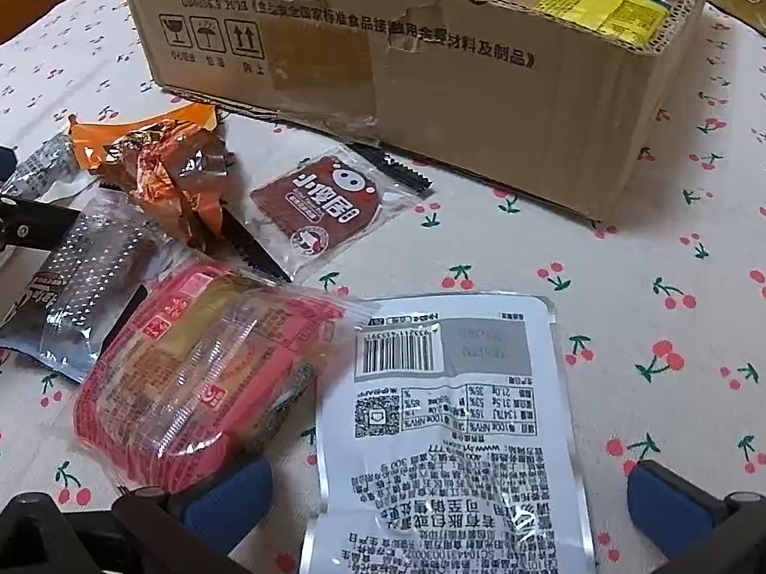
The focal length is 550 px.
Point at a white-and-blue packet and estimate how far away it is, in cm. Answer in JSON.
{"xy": [449, 417], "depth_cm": 15.9}
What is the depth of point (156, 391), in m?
0.138
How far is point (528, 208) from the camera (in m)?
0.208
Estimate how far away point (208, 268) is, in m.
0.168
